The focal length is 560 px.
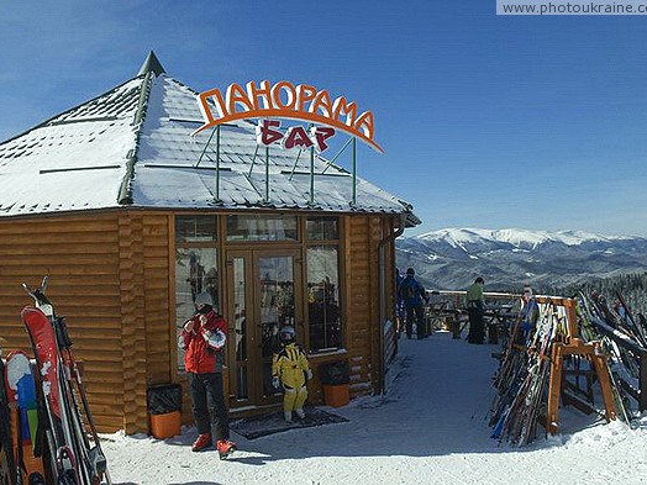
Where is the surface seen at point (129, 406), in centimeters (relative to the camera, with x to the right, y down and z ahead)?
(-228, 192, 651)

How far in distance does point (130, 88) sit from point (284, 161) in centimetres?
359

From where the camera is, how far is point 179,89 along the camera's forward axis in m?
10.3

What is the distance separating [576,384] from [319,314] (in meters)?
3.53

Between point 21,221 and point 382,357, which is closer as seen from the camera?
point 21,221

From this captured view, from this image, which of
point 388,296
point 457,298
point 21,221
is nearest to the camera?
point 21,221

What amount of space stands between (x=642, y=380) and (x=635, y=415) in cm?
40

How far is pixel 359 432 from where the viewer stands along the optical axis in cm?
676

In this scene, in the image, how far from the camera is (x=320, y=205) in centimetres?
757

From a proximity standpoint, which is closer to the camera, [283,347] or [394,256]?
[283,347]

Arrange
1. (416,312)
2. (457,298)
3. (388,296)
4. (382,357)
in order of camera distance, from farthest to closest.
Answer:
(457,298)
(416,312)
(388,296)
(382,357)

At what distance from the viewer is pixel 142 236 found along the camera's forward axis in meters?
6.56

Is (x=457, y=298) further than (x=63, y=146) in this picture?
Yes

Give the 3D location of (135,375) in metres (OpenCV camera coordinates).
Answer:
(-2.21, 1.56, 6.52)

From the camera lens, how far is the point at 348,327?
809 centimetres

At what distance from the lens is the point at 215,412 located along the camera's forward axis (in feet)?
19.6

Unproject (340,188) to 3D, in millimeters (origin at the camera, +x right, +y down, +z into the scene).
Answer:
(250, -822, 8513)

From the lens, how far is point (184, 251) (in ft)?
22.6

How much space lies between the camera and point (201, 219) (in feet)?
23.1

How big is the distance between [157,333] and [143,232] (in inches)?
48.0

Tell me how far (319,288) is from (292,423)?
192 cm

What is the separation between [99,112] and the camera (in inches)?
380

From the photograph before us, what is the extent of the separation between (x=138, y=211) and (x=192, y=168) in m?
1.39
